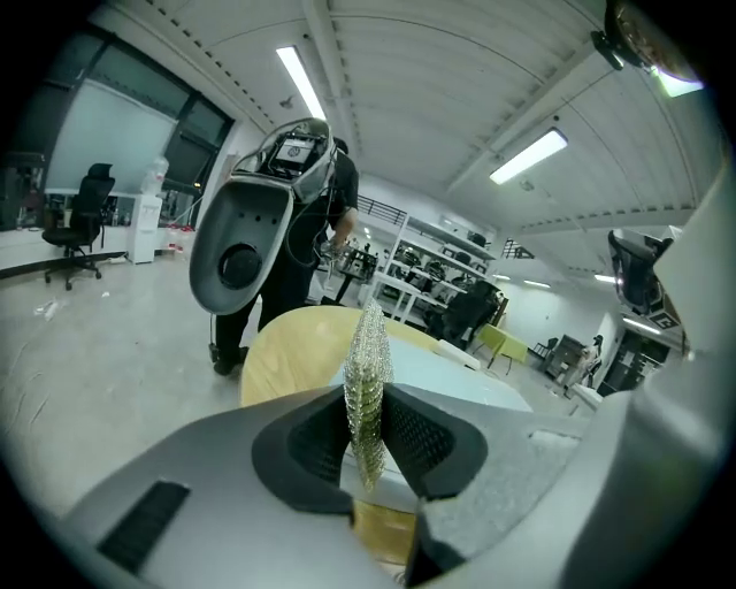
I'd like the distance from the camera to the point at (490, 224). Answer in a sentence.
It's roughly 3.94 m from the lens.
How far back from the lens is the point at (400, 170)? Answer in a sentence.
It's roughly 3.47 m from the lens.
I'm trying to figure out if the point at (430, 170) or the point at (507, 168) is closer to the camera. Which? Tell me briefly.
the point at (507, 168)
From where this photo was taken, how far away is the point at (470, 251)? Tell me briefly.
Roughly 3.40 m.
